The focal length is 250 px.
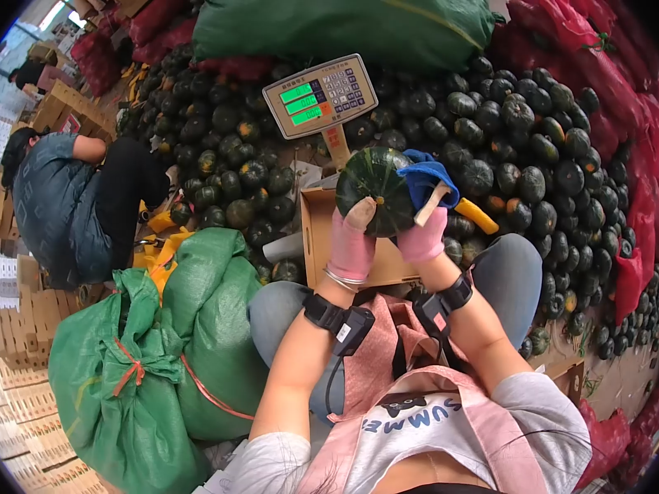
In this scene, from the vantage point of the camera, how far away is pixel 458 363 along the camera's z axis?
392mm

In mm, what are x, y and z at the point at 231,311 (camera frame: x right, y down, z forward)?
(-226, 149, 540)

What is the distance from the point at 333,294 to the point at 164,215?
2.844 ft

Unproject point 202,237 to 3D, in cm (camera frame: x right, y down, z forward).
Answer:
(-33.8, -2.6, 61.2)

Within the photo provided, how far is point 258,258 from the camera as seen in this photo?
821mm

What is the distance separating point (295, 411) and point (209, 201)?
0.699 metres

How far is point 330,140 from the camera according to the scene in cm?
67.0

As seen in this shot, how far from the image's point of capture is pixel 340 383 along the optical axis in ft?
1.260

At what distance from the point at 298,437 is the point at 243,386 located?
0.325 metres

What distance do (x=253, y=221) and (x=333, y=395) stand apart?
22.87 inches

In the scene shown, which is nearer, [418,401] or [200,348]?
[418,401]

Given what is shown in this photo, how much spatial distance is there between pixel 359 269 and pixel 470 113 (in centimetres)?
63.7

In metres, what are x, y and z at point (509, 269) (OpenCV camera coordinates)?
(0.323, 0.040, 0.368)

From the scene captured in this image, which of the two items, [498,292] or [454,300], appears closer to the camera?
[454,300]

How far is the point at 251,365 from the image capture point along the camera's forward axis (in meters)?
0.507

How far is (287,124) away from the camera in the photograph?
508 millimetres

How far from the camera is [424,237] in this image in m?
0.284

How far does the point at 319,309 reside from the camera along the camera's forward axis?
318mm

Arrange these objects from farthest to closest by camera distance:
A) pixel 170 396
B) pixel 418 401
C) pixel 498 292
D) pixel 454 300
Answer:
pixel 170 396, pixel 498 292, pixel 454 300, pixel 418 401

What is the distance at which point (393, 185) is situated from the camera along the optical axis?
0.842 ft

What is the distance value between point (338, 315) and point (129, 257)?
0.840 m

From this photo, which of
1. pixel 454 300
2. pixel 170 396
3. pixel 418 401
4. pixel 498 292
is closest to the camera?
pixel 418 401

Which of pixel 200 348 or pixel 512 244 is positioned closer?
pixel 512 244
